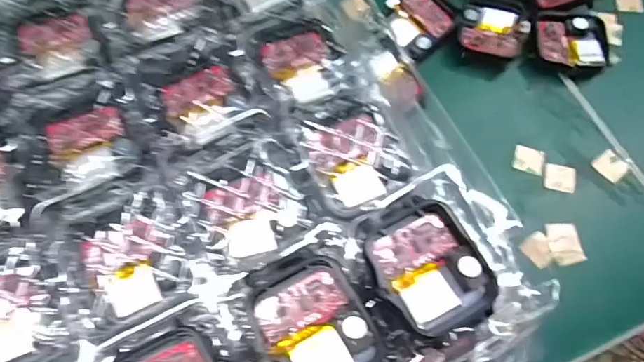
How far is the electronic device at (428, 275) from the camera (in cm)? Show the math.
Edge pixels: (391, 206), (468, 325)
Physical span ≈ 5.0 cm
Span in pixels = √((468 − 391)² + (325 − 206)²) = 142 px
Focal length ≈ 450 px
Depth = focal length × physical span ÷ span in pixels = 450 × 5.0 ÷ 142 = 15.8 cm
